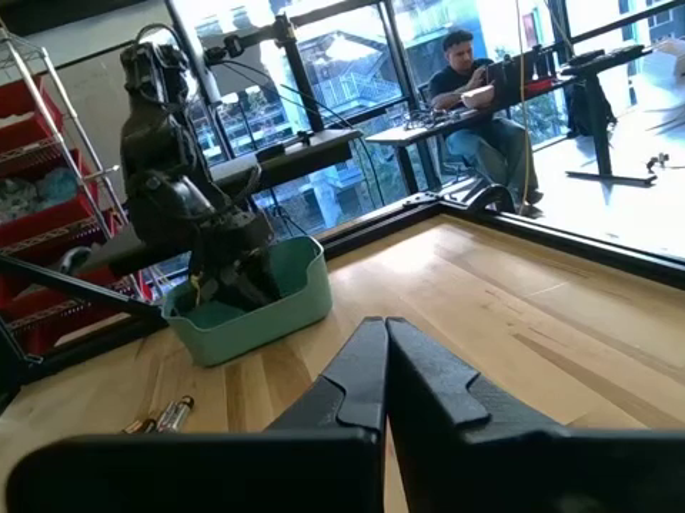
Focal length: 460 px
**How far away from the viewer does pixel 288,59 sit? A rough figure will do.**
I'd estimate 156 cm.

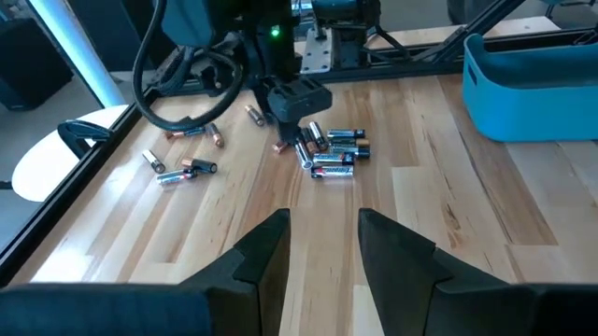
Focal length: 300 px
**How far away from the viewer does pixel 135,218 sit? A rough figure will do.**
I'd estimate 36 cm.

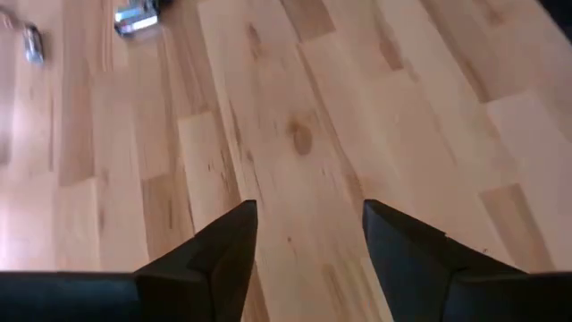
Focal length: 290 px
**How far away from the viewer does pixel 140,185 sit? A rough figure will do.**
I'd estimate 26 cm.

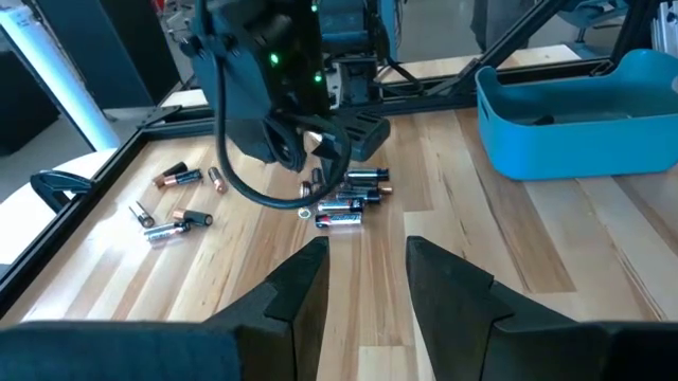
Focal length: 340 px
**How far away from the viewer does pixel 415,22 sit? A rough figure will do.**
I'd estimate 334 cm.

